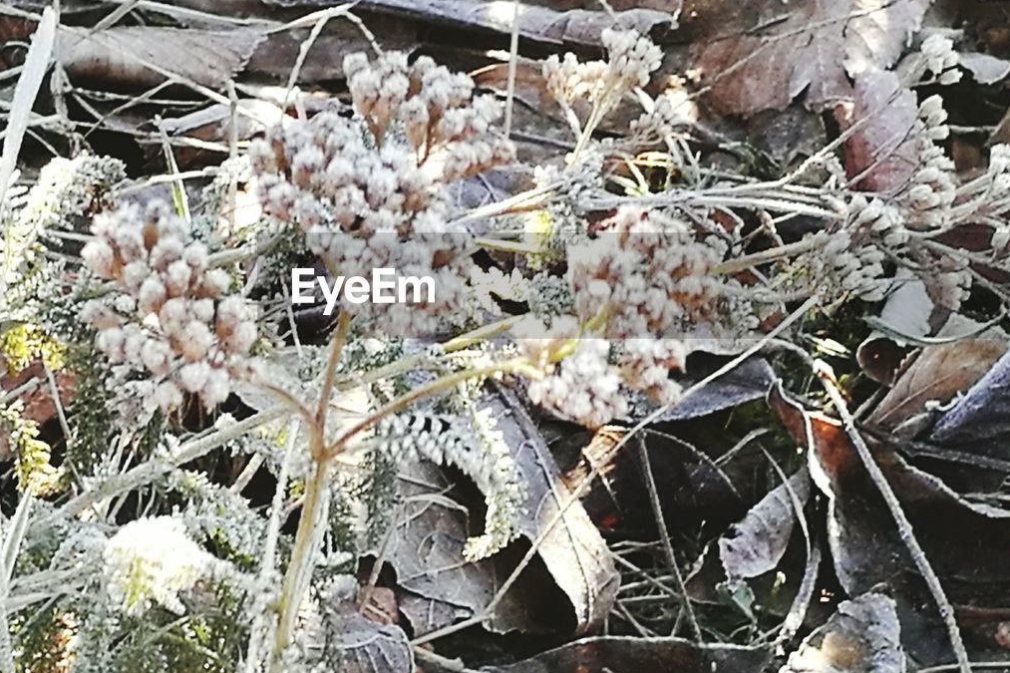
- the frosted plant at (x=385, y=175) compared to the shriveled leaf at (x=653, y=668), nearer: the frosted plant
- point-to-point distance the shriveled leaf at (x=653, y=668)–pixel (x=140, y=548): 107 millimetres
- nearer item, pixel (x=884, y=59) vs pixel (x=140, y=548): pixel (x=140, y=548)
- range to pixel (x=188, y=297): 274 millimetres
